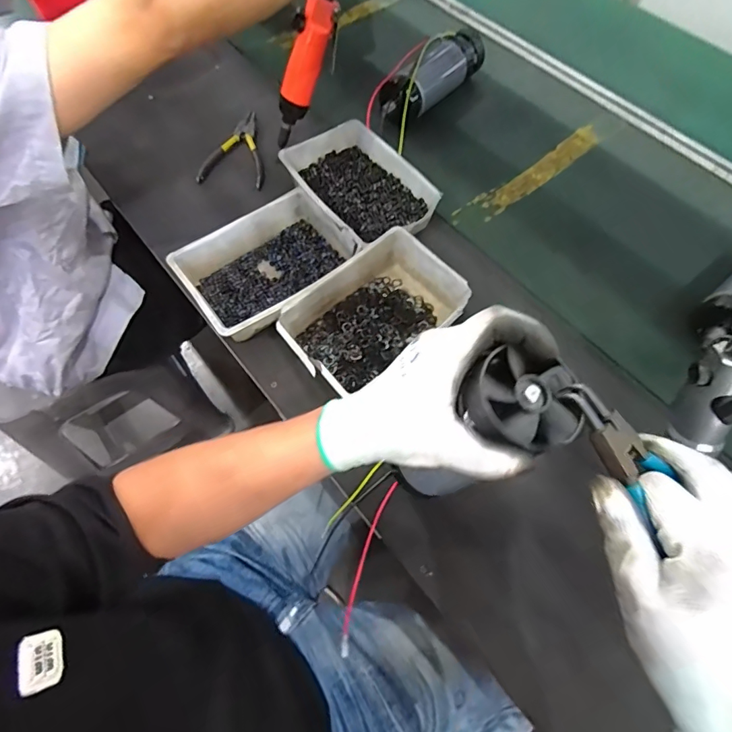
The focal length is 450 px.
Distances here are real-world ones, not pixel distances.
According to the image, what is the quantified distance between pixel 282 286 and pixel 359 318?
116mm

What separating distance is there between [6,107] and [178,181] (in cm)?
29.5

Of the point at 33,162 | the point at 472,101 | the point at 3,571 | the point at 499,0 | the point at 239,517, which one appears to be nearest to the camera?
the point at 3,571

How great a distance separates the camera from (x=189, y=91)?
31.73 inches

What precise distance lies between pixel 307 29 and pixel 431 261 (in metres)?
0.329

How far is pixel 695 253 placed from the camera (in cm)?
63.4

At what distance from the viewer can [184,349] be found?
1.395m

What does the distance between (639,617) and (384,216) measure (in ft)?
1.762

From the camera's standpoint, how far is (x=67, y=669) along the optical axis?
250 mm

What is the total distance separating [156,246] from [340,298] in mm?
271

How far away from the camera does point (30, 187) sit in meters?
0.453

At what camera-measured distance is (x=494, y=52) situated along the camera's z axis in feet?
2.823

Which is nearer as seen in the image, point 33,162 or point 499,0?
point 33,162

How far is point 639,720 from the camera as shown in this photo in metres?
0.407

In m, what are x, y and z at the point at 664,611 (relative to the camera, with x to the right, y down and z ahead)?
(0.143, 0.118, 0.217)

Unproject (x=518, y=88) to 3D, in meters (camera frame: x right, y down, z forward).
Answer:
(0.284, -0.517, 0.839)

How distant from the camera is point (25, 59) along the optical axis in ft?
1.249

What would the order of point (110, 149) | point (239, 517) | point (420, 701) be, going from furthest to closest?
point (110, 149)
point (420, 701)
point (239, 517)

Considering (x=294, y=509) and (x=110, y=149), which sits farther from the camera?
(x=110, y=149)

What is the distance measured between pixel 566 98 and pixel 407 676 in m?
0.963

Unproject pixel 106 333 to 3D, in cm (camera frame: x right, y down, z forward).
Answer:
(-42.6, -5.3, 74.0)

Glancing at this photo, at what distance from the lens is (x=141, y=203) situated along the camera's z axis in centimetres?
66.4
